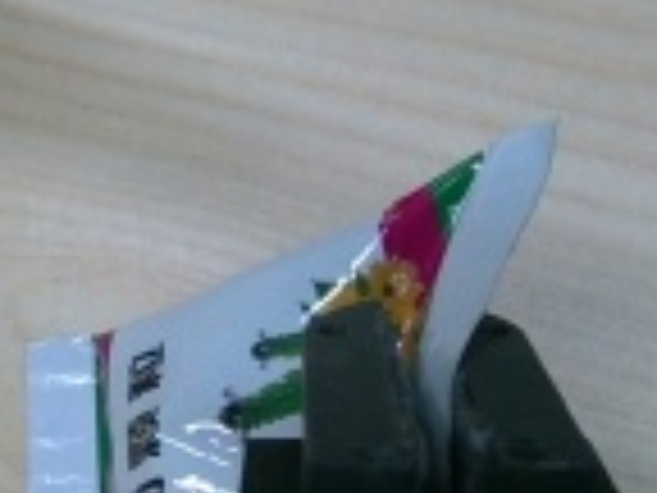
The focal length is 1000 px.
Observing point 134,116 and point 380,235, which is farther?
point 134,116

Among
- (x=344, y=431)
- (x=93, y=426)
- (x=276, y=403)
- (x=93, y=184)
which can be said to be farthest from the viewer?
(x=93, y=184)

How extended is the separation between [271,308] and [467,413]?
0.110 feet

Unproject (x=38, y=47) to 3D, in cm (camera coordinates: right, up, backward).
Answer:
(-5.0, 3.4, -17.2)

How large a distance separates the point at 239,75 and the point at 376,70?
0.074 feet

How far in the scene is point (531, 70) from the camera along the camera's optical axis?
160mm

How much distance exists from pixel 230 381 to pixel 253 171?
0.184 feet

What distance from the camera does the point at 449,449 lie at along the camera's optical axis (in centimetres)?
8.2

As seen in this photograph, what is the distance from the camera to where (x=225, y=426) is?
10.1cm

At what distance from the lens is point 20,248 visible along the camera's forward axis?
15.2 cm

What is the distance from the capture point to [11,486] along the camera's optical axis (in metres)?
0.132

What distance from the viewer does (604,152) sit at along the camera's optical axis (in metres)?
0.151

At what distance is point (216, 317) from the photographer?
0.378ft

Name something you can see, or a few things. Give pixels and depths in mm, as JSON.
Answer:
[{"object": "tea sachet", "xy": [152, 458], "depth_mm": 108}]

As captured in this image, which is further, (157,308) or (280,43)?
(280,43)

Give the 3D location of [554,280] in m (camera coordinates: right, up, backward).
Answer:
(0.032, -0.005, -0.140)

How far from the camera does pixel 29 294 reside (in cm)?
14.7

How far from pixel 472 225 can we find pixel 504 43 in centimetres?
8.2
